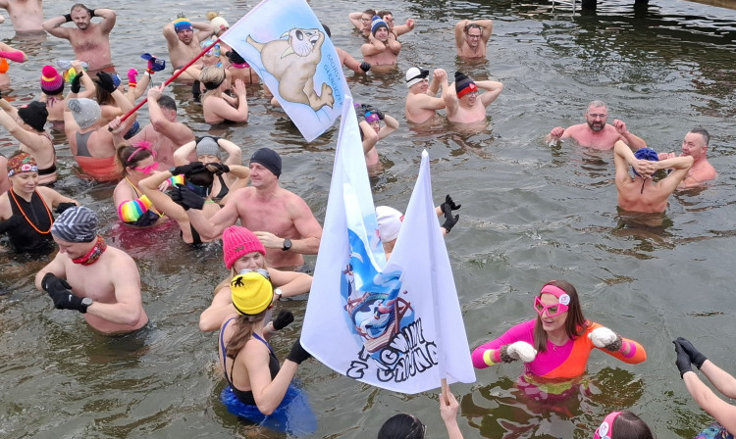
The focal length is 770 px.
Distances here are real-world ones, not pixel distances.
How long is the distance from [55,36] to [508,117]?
375 inches

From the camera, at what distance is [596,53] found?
16.0 metres

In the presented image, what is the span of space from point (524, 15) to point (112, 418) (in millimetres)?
16396

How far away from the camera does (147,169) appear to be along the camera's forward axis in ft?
27.7

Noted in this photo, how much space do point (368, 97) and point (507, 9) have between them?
8.32 meters

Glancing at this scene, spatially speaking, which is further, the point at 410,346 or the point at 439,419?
the point at 439,419

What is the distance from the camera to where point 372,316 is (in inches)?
171

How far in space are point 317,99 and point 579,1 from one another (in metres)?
14.7

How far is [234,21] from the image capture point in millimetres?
18656

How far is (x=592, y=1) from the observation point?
20032mm

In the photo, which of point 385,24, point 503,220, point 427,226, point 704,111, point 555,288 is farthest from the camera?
point 385,24

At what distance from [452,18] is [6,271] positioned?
14.1m

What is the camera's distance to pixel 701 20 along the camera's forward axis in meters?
18.6

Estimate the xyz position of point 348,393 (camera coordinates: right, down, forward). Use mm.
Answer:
(-158, 1433, 6322)

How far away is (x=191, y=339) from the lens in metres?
6.98

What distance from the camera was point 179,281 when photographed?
7.97 metres

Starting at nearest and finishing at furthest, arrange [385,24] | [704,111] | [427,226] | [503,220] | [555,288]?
[427,226], [555,288], [503,220], [704,111], [385,24]

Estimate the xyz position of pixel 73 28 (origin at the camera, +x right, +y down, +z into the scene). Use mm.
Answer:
(-5690, -3681, 14836)

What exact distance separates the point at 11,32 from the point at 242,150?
9.49 m

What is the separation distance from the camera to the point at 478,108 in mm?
12257

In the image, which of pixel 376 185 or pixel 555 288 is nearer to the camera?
pixel 555 288

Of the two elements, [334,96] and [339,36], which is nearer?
[334,96]

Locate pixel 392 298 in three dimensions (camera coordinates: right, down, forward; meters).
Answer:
(0.13, 0.44, 4.29)
